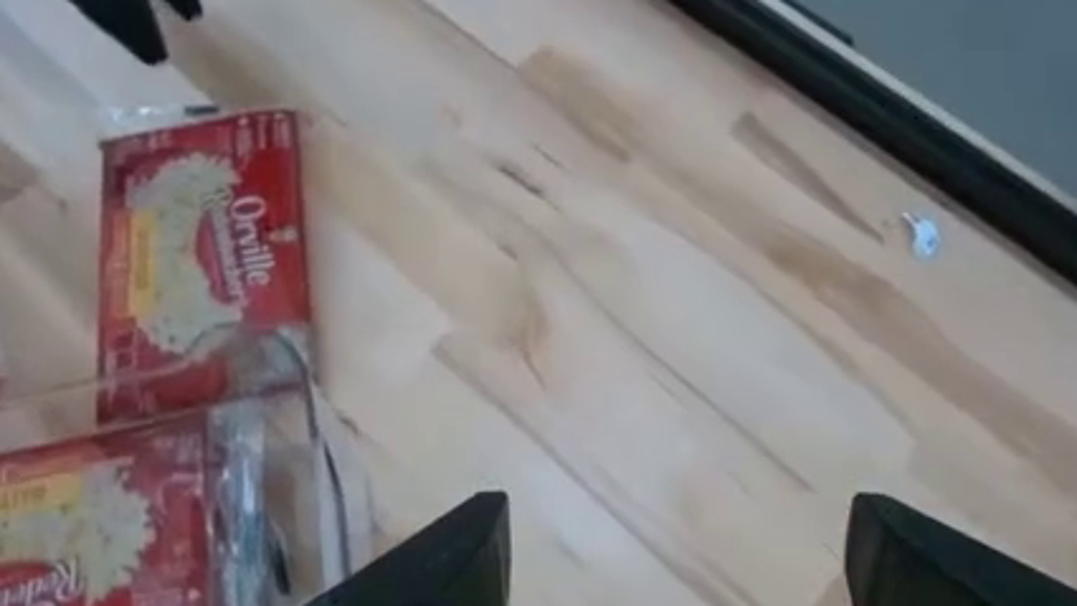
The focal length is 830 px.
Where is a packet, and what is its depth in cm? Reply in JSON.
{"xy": [201, 178], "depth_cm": 43.8}
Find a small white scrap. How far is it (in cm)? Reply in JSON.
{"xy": [928, 237], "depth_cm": 42.8}
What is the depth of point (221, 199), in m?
0.434
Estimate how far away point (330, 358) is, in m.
0.408
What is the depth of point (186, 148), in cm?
44.4
